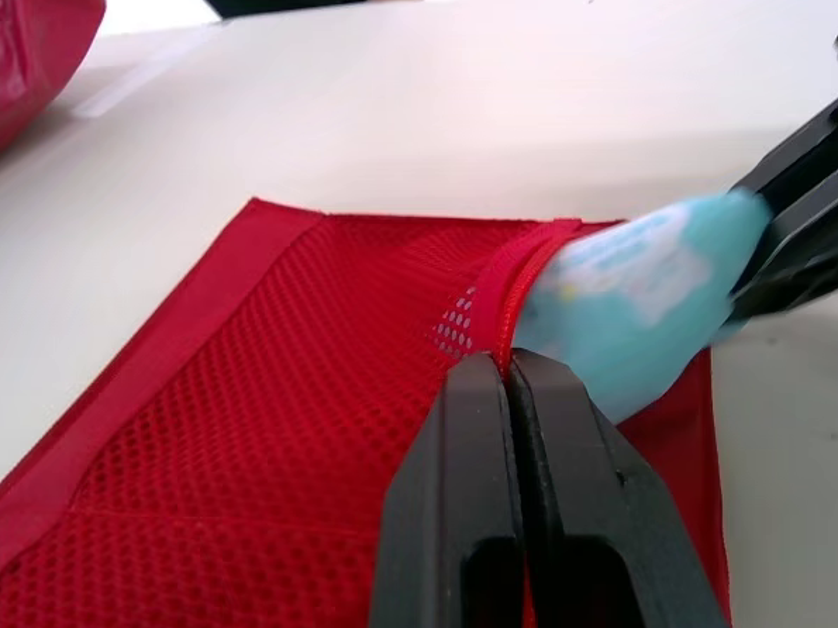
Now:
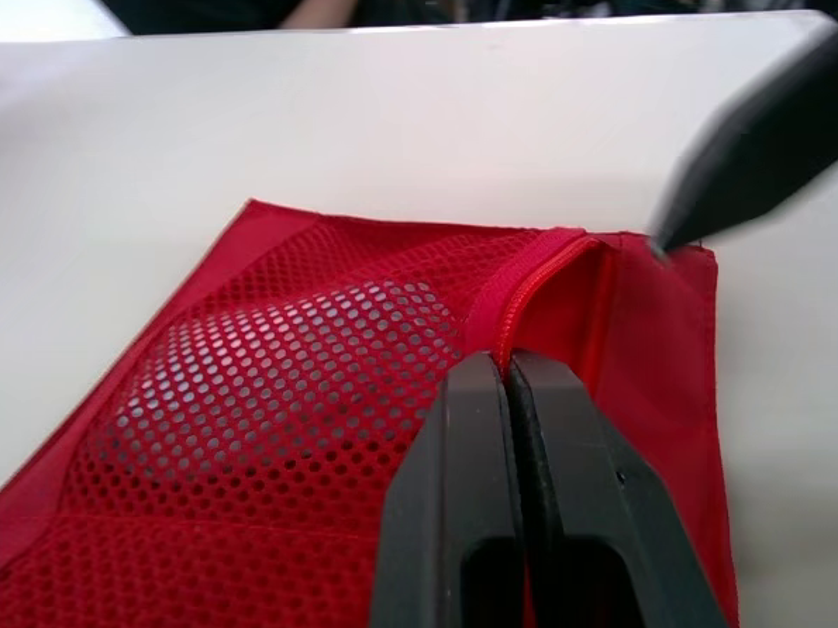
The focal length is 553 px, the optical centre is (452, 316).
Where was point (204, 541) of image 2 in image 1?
moved
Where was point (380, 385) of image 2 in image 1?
moved
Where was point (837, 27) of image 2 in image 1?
out of view
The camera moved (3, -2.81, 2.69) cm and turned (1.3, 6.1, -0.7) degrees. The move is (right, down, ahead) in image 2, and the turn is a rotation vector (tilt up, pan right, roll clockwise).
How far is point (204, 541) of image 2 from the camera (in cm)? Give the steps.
Same point in image 1: it moved, so can't triangulate
Estimated depth ~ 11.2 cm
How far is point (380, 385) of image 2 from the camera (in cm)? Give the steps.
Same point in image 1: it moved, so can't triangulate
Estimated depth ~ 12.6 cm
